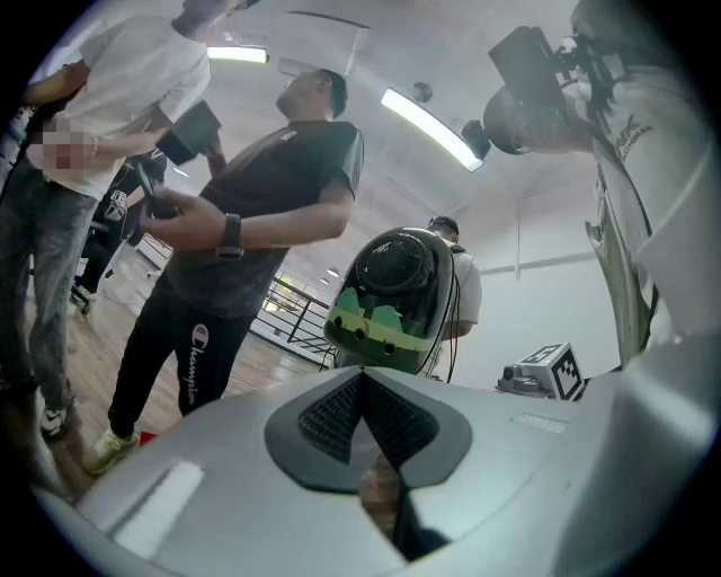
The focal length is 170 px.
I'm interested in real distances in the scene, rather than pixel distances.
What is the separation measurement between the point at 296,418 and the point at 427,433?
0.053 meters

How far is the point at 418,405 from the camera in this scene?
0.063m

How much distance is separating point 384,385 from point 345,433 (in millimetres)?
42

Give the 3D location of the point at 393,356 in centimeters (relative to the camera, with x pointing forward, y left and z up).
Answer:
(36.0, -7.7, -15.9)

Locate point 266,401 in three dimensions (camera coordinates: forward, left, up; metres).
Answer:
(0.061, 0.041, -0.051)

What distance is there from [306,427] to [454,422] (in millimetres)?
59

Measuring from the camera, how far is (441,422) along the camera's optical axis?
0.050 metres

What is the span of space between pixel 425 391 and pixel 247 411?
0.081 metres

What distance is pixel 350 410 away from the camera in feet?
0.297

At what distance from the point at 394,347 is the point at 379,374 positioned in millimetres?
289

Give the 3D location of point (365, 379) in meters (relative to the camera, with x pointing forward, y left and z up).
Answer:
(0.097, -0.004, -0.058)

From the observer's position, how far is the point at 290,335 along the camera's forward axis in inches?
106.74

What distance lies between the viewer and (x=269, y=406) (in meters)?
0.059

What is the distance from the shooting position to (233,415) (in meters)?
0.048

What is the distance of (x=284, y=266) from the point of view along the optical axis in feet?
10.666

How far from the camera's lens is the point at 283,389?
0.073 meters

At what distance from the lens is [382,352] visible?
14.42 inches
